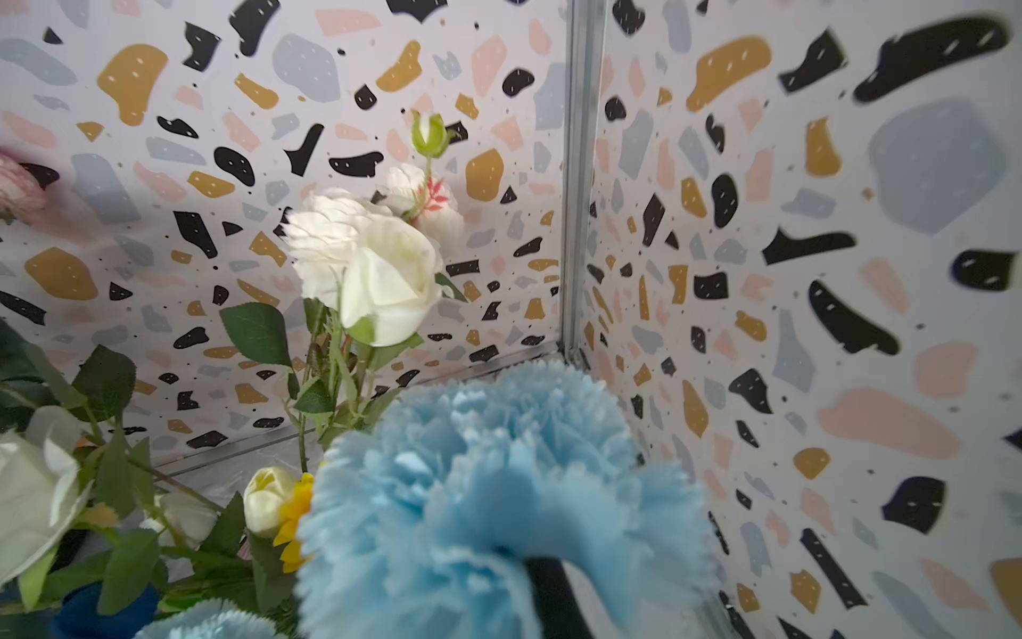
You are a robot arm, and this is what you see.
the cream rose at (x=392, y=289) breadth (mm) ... 40
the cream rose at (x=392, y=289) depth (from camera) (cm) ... 15.4
